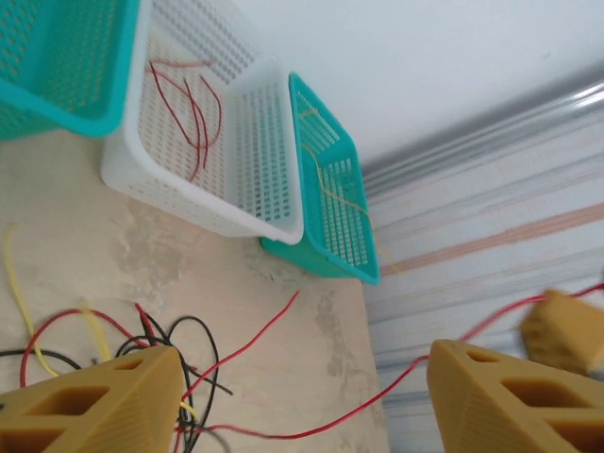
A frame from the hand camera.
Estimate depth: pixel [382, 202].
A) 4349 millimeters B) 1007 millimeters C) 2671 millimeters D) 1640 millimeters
B) 1007 millimeters
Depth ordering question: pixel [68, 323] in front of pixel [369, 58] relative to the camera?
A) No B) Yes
B) Yes
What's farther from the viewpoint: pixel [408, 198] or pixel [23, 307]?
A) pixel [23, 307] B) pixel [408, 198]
B) pixel [408, 198]
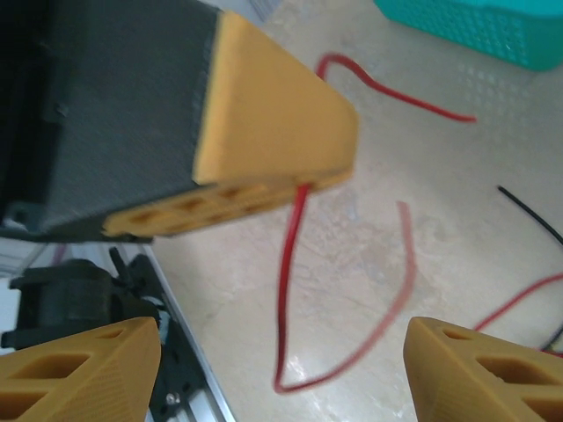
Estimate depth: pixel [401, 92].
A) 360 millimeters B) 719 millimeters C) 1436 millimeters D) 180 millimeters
A) 360 millimeters
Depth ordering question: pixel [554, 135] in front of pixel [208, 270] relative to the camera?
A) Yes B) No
A) Yes
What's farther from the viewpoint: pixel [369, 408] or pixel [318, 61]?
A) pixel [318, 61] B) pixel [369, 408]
A) pixel [318, 61]
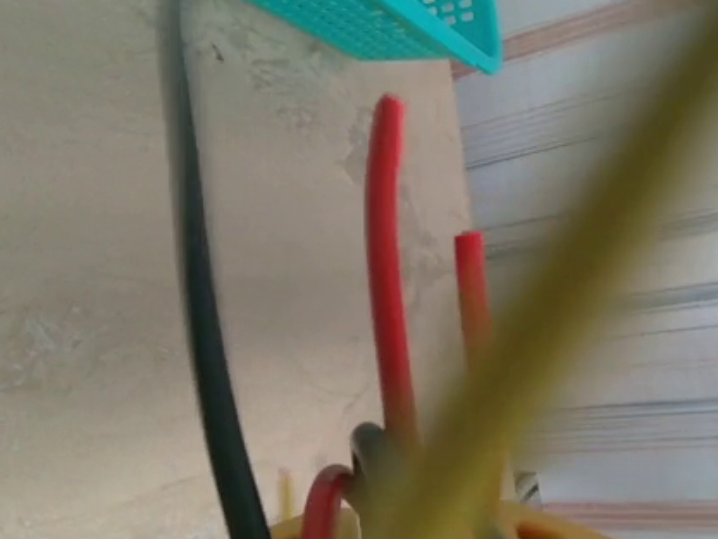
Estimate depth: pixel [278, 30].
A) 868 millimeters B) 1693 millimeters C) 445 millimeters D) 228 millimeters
C) 445 millimeters
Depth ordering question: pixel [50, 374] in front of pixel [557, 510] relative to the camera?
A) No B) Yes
B) Yes
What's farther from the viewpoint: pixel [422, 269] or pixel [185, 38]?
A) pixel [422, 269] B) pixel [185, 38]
A) pixel [422, 269]
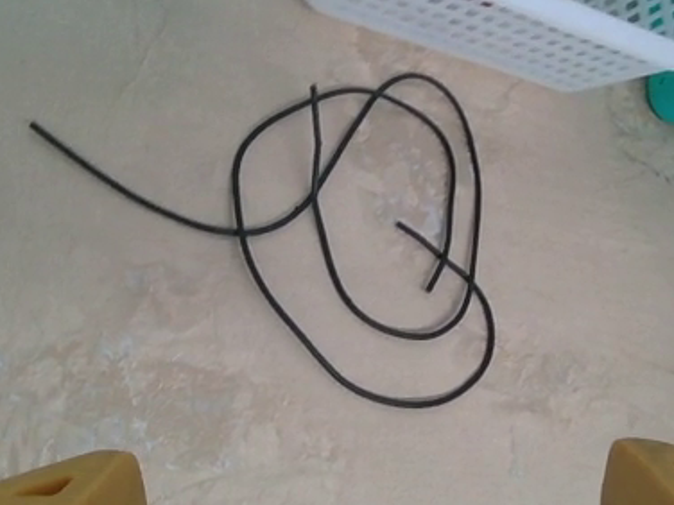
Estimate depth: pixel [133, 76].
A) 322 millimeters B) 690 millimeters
A) 322 millimeters
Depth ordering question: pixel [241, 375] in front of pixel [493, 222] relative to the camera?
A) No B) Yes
B) Yes
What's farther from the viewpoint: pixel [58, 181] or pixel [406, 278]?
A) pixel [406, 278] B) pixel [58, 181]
A) pixel [406, 278]
